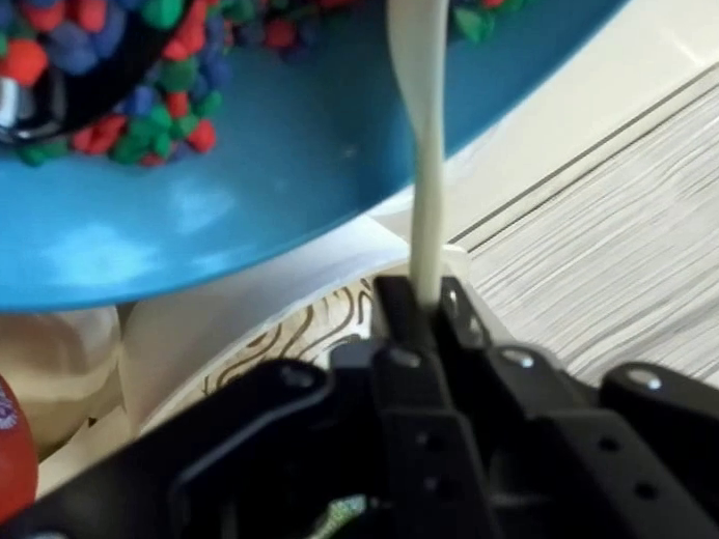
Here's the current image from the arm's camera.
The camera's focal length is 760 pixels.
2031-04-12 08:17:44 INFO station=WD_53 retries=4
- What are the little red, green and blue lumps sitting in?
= The blue dish
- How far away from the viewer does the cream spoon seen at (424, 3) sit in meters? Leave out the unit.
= 0.139
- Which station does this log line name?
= WD_53
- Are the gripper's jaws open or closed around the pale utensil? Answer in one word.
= Closed
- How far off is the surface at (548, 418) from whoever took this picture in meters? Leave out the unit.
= 0.108
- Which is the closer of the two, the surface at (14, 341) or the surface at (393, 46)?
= surface at (393, 46)
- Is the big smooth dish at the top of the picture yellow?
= No, it is blue.
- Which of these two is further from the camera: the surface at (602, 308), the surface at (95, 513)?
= surface at (602, 308)
